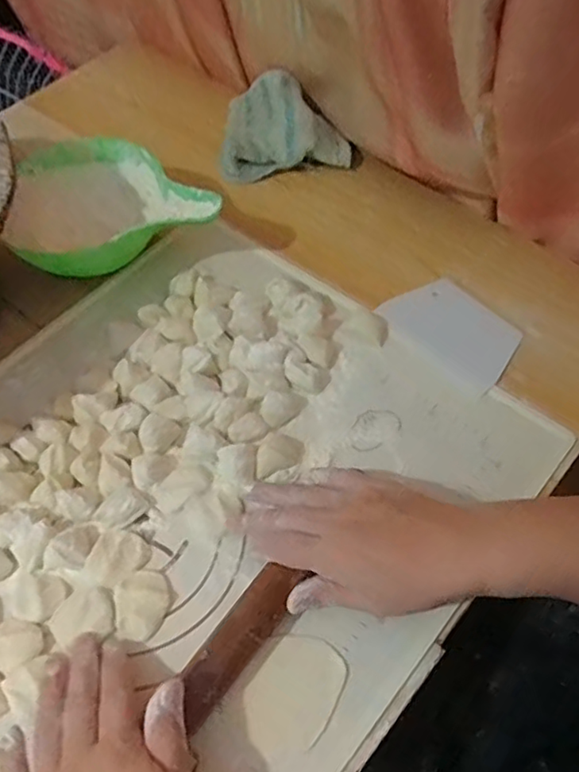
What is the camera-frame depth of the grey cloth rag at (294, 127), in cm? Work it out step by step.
Edges: (221, 144), (352, 144)
True size across the view ~ 13.0 cm
Apparent size = 352 - 221 = 131 px
Focal length ~ 610 px
Distance from the camera = focal length * true size / apparent size = 610 * 13.0 / 131 = 60.5 cm
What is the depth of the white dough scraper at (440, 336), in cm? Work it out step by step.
Edges: (389, 300), (499, 380)
True size across the view ~ 11.7 cm
Apparent size = sqrt((499 - 389)**2 + (380 - 300)**2) = 136 px
Distance from the camera = focal length * true size / apparent size = 610 * 11.7 / 136 = 52.5 cm
